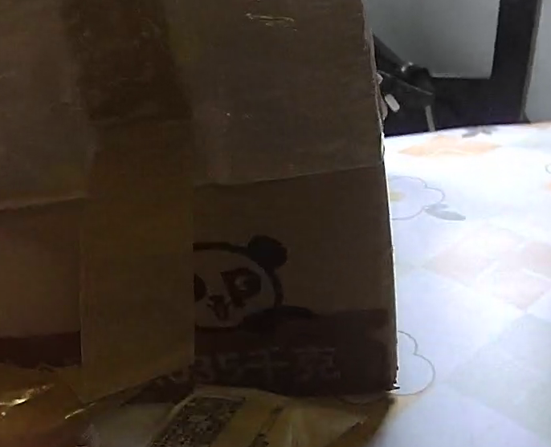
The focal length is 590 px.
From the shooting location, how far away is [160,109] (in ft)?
0.511

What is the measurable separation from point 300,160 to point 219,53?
0.035 meters

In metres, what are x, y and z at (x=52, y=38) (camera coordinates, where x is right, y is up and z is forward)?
(-0.056, 0.051, 0.147)

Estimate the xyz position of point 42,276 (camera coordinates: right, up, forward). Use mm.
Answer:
(-74, -16, 183)

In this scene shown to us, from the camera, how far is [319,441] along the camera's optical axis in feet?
0.564

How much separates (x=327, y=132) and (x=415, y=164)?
0.236 meters

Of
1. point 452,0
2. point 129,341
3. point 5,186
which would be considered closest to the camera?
point 129,341

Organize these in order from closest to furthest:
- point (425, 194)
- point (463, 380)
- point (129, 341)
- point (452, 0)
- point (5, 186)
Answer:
point (129, 341)
point (5, 186)
point (463, 380)
point (425, 194)
point (452, 0)

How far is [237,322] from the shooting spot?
186mm

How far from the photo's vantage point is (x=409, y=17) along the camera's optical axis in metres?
1.240

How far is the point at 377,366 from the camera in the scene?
0.192 m

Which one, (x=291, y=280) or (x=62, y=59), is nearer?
(x=62, y=59)

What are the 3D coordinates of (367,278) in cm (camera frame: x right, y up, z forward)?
(2.7, -1.6, 17.7)

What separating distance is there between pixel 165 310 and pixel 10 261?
67 millimetres

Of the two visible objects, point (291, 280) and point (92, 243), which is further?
point (291, 280)

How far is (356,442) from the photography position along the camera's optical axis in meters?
0.179

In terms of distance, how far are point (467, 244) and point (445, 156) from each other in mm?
119

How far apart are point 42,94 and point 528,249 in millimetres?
220

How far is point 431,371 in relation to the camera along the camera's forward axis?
0.204 metres

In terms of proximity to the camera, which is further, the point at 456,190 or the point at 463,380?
the point at 456,190

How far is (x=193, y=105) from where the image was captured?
6.12 inches

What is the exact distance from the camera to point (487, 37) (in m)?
1.126
